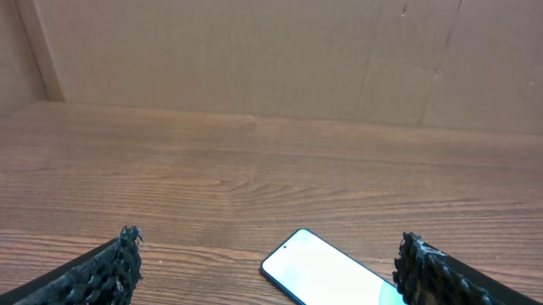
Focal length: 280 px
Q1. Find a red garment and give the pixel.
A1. I don't see any red garment in this image.

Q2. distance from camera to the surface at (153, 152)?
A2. Somewhere near 18.1 in.

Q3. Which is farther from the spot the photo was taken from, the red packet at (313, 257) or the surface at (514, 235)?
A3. No red packet in view, so I can't say.

